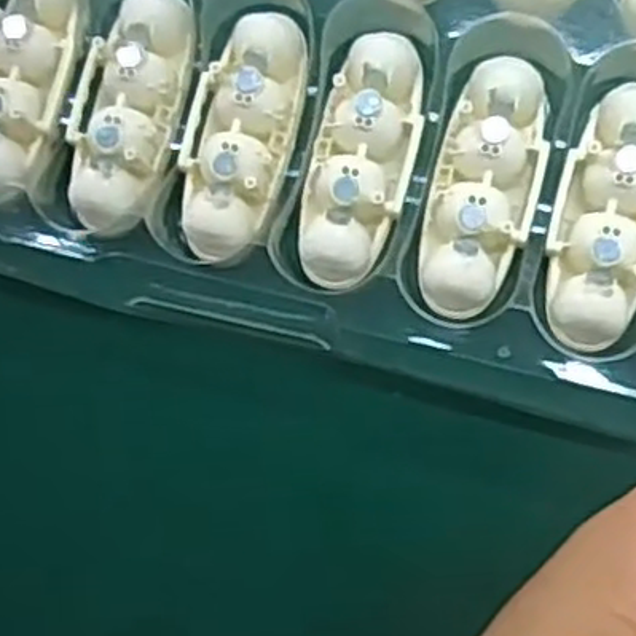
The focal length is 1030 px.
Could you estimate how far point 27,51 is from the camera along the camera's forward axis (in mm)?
268

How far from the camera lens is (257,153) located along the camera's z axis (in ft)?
0.853

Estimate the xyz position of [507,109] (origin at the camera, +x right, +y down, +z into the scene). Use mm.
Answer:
(45, -50, 248)

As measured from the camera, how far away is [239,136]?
0.848 ft

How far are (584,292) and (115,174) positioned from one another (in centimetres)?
11.8

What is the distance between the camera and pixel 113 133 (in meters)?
0.258

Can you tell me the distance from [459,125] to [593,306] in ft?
0.181

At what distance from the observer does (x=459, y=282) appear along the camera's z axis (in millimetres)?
247

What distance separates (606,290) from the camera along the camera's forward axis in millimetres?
239

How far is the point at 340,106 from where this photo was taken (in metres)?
0.258

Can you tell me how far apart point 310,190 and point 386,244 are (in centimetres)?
2.4

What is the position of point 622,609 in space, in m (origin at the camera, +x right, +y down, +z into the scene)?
(0.050, 0.048, 0.171)

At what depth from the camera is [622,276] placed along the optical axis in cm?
24.2

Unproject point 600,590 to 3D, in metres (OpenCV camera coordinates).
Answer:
(0.047, 0.046, 0.174)

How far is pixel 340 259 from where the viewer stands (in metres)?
0.253

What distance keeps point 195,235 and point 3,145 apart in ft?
0.186

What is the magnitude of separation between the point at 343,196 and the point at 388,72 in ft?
0.106
